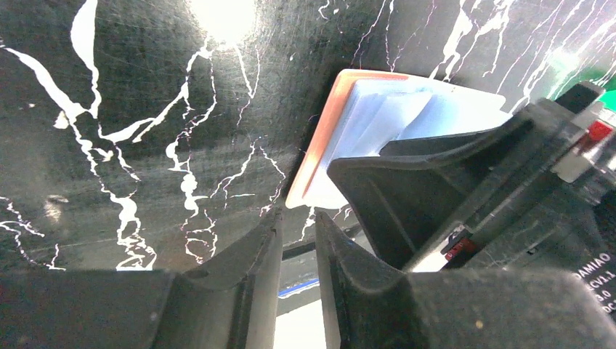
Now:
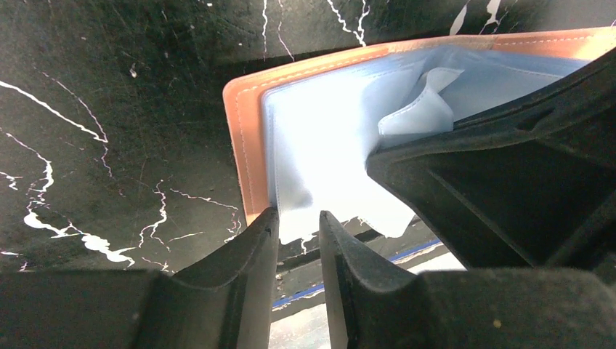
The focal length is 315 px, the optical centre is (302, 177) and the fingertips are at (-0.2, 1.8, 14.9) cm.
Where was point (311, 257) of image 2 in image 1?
[311, 247]
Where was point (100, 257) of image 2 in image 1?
[181, 200]
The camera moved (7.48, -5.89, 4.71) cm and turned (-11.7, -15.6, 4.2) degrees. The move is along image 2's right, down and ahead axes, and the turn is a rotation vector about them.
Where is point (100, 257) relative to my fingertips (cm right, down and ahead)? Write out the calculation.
Match in image 1: (181, 200)
Lens distortion: small
Corrected for the turn = (181, 200) rotated by (11.7, 15.6, -4.2) degrees = (272, 141)
Parallax in x = 272 - 100 = 172 px
Pixels from centre = 272 - 302 = -30 px
Depth = (focal length × move right - pixels from centre × move ahead) / parallax = (315 × 7.48 - (-30) × 4.71) / 172 = (2356.2 - (-141.3)) / 172 = 2497.5 / 172 = 14.5 cm
Right of the camera = (x - centre x) × depth / focal length = (100 - 302) × 14.5 / 315 = -9.3 cm
Down from the camera = (y - centre y) × depth / focal length = (257 - 177) × 14.5 / 315 = 3.7 cm
Offset = (right, down, depth) - fingertips = (-9.3, 3.7, 14.5) - (-0.2, 1.8, 14.9) = (-9.1, 1.9, -0.4) cm
Is that point where the fingertips would close? no
